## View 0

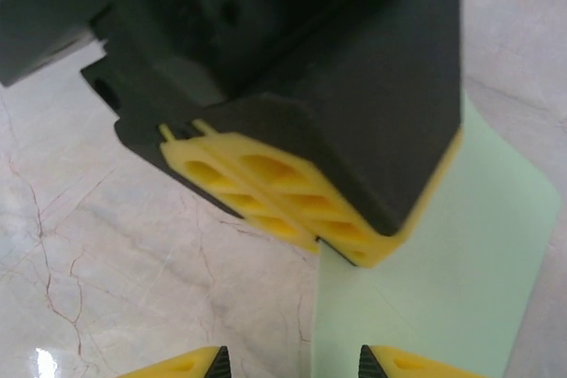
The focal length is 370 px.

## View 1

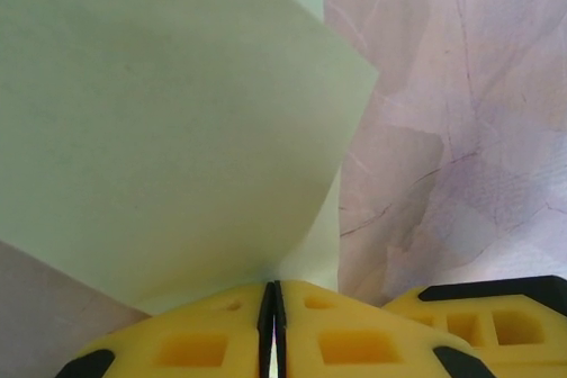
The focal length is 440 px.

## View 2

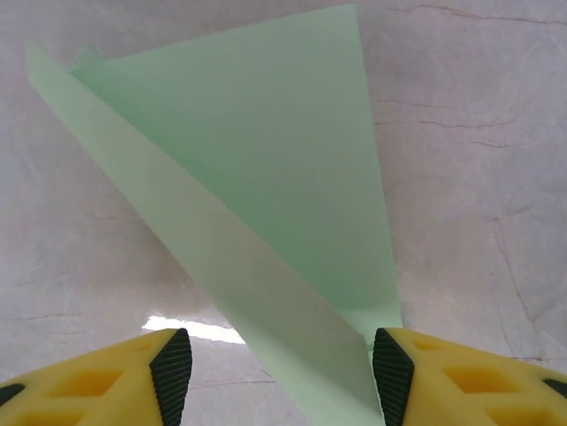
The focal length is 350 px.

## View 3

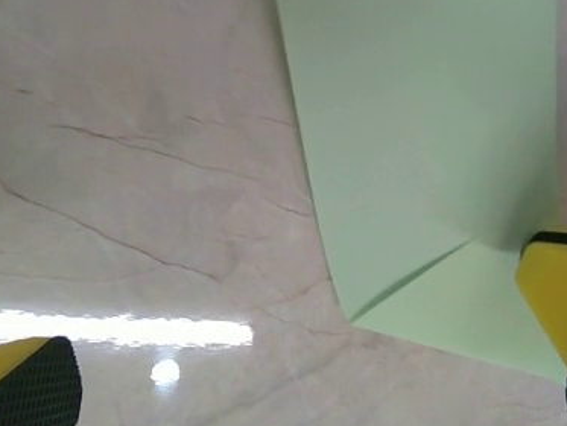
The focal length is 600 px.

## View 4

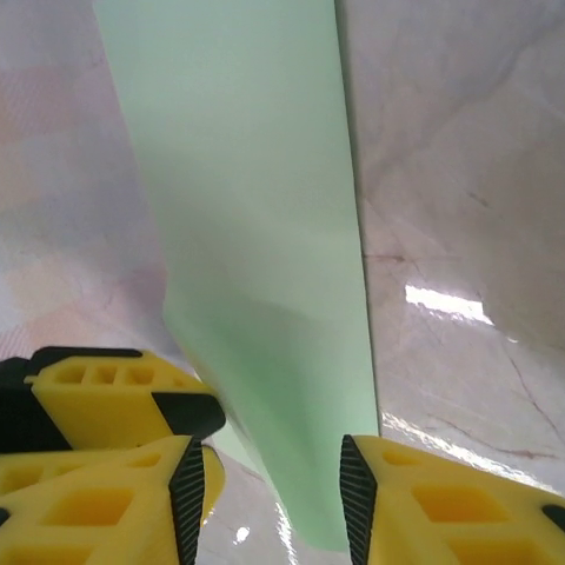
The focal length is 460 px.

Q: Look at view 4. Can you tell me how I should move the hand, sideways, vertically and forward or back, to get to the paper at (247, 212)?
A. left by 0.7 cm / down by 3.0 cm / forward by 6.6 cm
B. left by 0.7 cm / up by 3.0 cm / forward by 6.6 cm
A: B
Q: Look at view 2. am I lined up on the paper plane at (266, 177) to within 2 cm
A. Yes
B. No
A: B
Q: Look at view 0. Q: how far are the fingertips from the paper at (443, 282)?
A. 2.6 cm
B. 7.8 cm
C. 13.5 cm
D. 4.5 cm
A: B
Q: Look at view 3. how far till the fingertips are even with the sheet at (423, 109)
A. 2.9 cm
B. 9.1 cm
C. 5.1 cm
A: B
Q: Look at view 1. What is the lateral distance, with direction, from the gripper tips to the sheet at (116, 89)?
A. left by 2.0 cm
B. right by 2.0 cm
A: A
